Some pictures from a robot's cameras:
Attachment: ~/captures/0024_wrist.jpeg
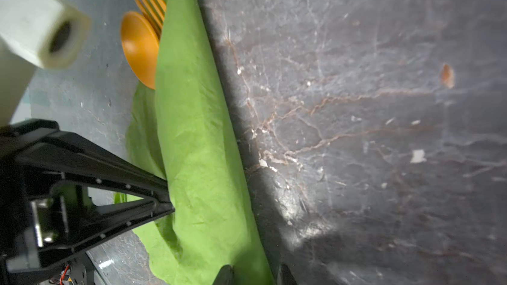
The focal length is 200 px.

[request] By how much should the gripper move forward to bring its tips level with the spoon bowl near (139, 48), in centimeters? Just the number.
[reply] 10.1
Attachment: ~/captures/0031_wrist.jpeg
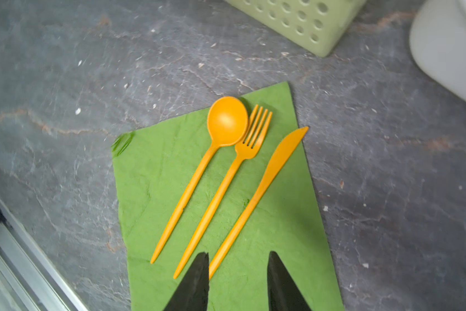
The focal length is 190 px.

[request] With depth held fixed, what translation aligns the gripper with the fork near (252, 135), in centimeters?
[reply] right 1.7, then up 2.5
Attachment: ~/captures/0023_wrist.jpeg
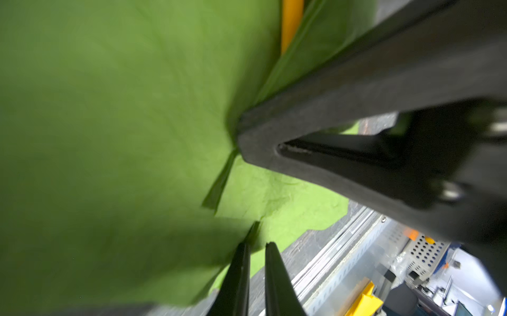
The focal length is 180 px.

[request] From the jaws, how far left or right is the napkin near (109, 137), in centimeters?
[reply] left 3.7
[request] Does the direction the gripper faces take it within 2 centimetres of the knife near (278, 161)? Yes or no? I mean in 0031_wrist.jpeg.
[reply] no
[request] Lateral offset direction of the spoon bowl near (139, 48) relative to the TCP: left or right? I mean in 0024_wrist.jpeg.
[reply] left
